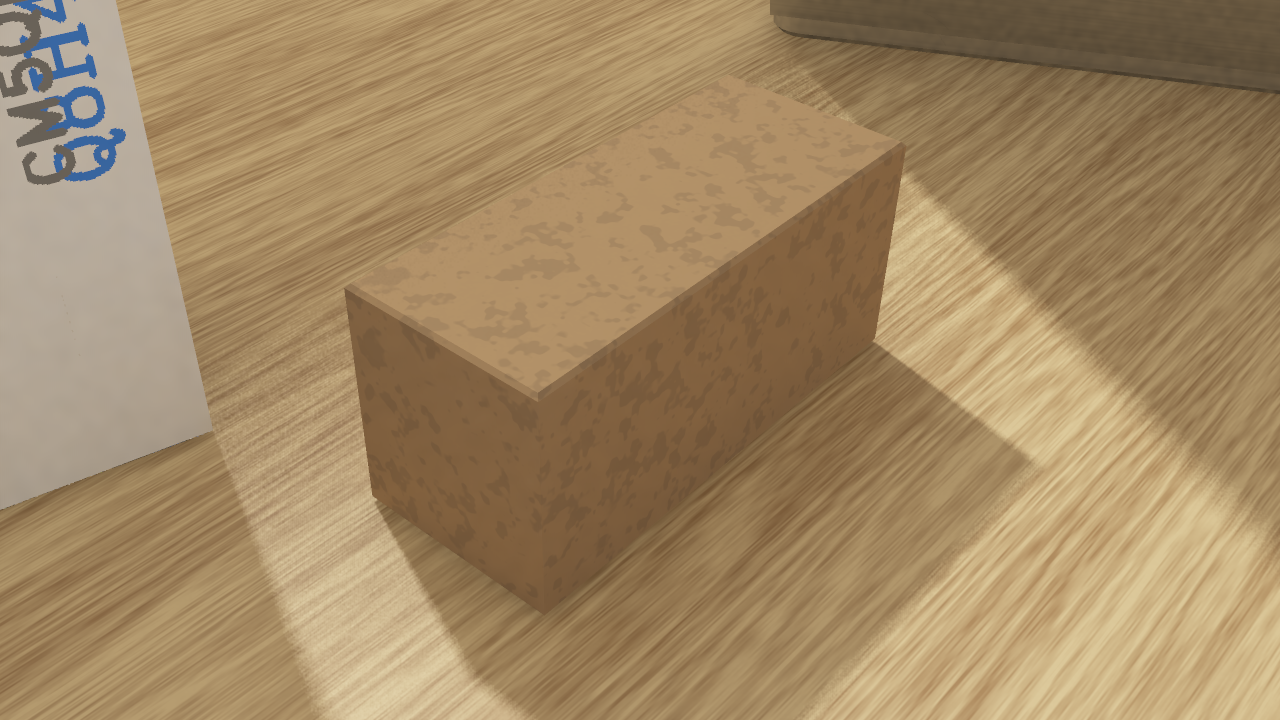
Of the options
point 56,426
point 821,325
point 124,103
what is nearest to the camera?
point 124,103

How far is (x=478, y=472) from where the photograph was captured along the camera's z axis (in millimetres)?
213

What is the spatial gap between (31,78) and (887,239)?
0.502ft

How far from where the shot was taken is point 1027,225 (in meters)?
0.318

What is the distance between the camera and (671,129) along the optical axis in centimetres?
25.4

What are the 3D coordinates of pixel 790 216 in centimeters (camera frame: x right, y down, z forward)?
(2.6, -2.4, 23.1)

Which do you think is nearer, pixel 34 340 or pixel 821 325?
pixel 34 340

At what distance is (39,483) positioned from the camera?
23.8 cm

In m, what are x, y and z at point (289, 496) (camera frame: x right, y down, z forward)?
(-0.062, 0.024, 0.242)

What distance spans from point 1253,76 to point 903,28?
3.74 inches

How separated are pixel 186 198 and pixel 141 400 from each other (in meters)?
0.091

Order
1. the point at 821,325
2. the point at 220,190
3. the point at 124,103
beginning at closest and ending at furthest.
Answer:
the point at 124,103
the point at 821,325
the point at 220,190

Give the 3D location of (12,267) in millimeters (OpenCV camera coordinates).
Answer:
(-99, -15, 214)

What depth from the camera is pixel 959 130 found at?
13.92 inches

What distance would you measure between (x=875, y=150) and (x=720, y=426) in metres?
0.058

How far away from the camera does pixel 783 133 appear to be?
254 mm

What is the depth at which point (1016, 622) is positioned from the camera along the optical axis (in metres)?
0.223

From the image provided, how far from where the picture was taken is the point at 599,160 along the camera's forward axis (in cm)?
24.5

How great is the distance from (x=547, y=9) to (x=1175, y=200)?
187mm

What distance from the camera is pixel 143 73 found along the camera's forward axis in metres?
0.368

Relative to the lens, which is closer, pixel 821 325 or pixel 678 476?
pixel 678 476

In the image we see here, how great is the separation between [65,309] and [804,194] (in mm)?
125

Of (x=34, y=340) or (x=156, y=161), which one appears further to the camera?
(x=156, y=161)
